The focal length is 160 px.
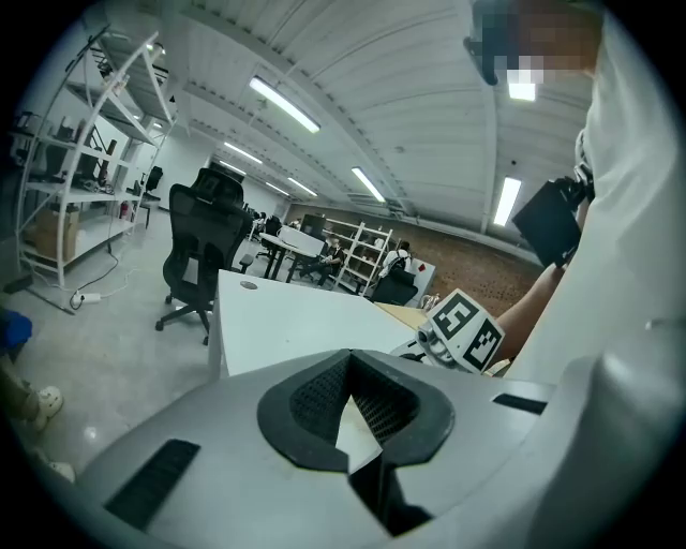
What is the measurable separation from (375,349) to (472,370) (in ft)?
1.082

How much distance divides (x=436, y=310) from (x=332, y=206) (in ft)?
19.684

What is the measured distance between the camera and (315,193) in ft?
17.459

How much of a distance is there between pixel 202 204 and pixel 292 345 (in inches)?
33.17

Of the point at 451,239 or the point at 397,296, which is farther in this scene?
the point at 451,239

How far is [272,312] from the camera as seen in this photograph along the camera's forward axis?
395 millimetres

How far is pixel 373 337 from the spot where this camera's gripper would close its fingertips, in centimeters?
45.1

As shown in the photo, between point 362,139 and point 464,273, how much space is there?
3461 mm

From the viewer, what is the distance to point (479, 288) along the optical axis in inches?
116.87

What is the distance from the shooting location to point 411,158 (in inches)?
89.84

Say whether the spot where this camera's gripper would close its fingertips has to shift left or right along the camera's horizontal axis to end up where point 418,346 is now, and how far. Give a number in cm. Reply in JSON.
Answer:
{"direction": "right", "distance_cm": 10.1}

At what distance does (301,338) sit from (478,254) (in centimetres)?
424.0

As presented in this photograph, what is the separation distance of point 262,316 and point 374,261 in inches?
162.95

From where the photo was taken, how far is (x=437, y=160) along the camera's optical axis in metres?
2.021

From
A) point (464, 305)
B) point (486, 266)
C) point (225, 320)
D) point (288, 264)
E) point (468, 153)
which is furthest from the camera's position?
point (288, 264)

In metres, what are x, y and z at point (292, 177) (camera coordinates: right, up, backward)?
(-1.810, 3.206, -4.863)

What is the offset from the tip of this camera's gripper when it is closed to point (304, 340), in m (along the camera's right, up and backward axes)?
(-0.101, -0.101, -0.236)

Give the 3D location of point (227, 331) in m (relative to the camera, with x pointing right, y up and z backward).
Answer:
(-0.217, -0.110, -0.250)

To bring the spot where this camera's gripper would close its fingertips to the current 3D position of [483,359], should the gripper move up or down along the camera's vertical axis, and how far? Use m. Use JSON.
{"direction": "down", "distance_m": 0.049}

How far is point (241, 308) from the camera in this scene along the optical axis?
1.125ft

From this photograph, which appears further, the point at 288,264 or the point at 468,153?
the point at 288,264

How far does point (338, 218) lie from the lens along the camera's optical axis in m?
5.927

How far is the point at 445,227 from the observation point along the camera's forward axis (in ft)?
11.306

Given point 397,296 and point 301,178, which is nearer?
point 397,296

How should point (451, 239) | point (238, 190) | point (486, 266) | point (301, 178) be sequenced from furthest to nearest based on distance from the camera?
point (301, 178)
point (451, 239)
point (486, 266)
point (238, 190)

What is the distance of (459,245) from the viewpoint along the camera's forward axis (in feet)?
11.245

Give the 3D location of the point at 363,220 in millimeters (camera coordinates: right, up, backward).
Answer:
(600, 1728, -5206)
